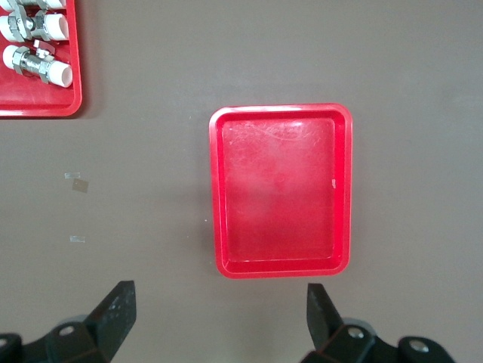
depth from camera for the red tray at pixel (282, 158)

about 576 mm

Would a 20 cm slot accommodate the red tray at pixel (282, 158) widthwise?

no

